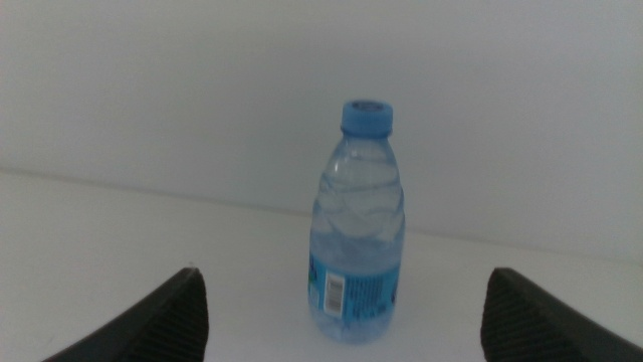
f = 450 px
In which lateral direction, left or right, does the bottle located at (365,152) sit relative to the gripper?
Should be right.
Please report the distance between the lens and the bottle. [centimeters]
Somewhere near 27.8 cm.
